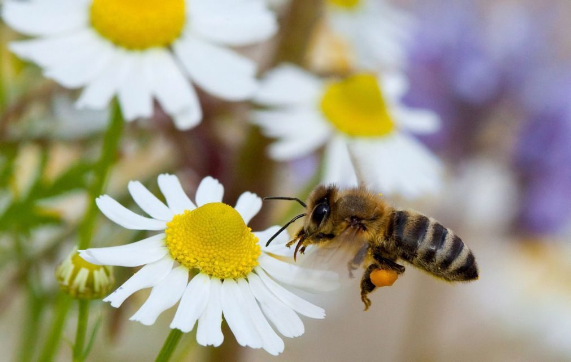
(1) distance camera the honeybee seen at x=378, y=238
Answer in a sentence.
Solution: The honeybee seen at x=378, y=238 sits about 8.2 cm away.
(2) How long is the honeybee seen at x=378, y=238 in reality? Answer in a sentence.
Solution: It's about 1.6 cm long.
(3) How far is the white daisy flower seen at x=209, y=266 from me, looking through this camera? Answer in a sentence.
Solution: The camera is 6.8 cm from the white daisy flower seen at x=209, y=266.
